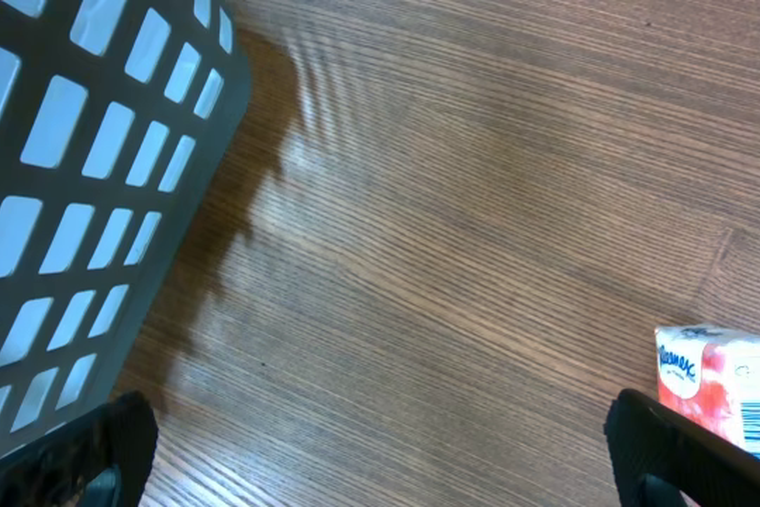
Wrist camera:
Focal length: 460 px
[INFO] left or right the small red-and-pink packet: right
